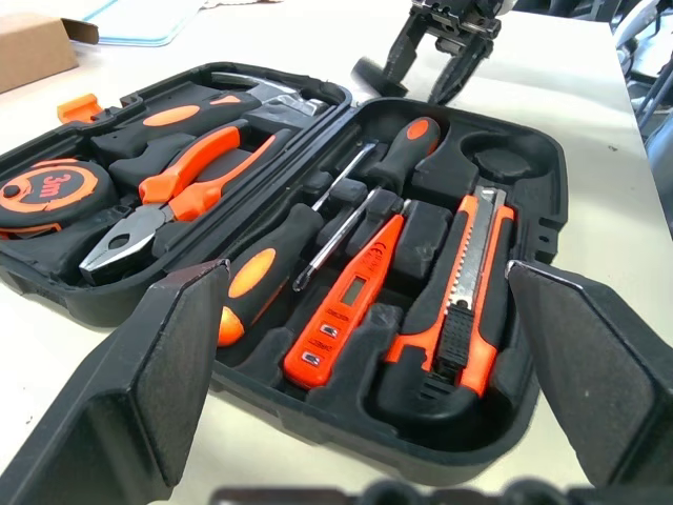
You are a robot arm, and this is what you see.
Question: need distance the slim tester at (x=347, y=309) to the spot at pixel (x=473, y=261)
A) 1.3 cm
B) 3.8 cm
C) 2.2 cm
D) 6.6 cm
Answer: D) 6.6 cm

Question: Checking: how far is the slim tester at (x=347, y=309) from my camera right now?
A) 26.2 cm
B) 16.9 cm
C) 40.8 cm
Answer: B) 16.9 cm

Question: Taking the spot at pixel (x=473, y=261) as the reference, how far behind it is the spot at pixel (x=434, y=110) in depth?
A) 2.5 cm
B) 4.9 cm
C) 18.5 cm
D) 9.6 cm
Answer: D) 9.6 cm

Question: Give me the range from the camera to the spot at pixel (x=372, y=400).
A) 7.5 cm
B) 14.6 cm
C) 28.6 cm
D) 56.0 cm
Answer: B) 14.6 cm

